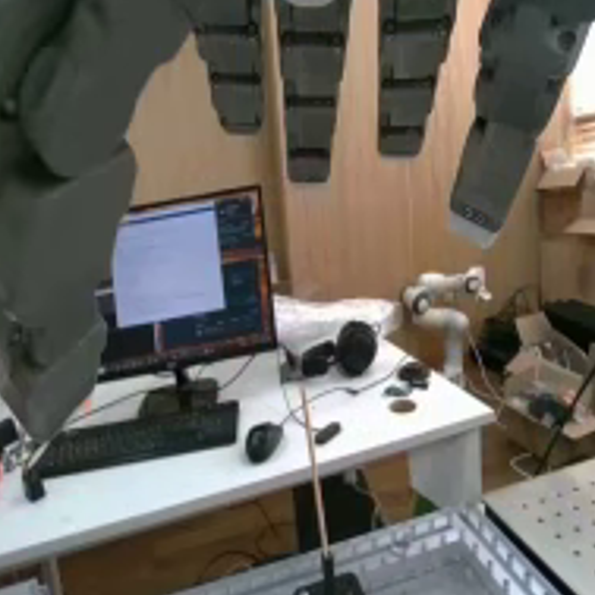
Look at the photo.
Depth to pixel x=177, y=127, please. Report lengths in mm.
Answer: About 2571mm
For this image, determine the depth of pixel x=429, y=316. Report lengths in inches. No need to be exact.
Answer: About 103in
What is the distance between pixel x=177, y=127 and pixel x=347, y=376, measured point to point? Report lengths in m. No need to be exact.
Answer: About 1.93m
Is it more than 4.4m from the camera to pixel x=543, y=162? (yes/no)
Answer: No
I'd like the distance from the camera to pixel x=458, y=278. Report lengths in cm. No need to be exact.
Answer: About 271cm
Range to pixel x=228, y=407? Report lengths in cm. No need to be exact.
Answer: About 100cm
